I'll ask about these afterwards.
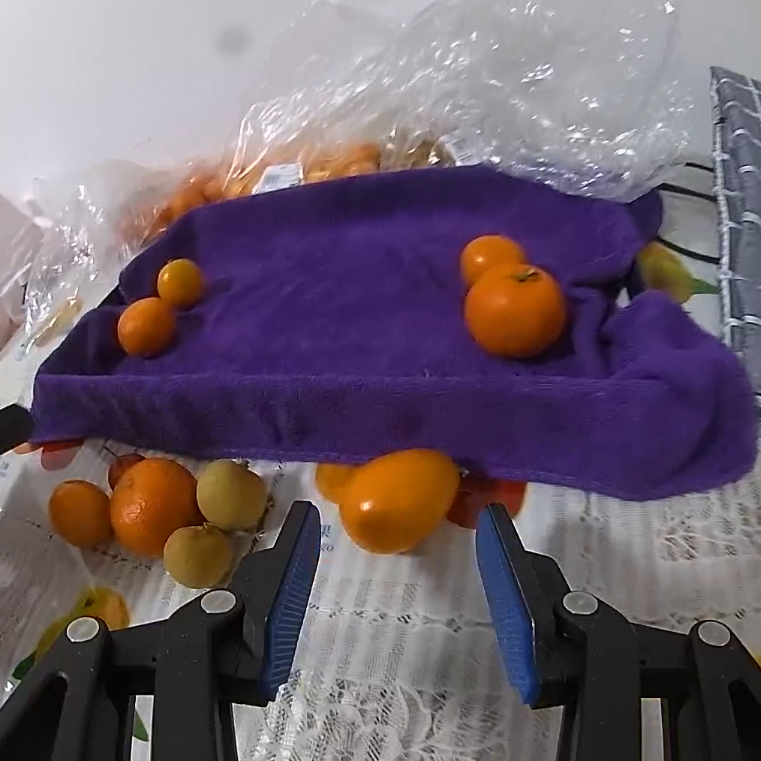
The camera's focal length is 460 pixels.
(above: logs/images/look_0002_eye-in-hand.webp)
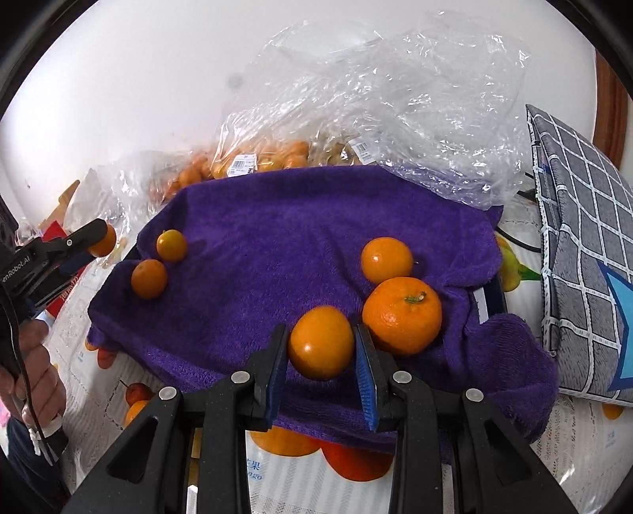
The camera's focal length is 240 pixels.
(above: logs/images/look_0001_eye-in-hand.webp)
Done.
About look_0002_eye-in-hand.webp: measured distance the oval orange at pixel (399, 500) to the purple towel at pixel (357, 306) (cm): 13.7
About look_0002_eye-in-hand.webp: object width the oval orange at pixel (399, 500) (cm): 4.0
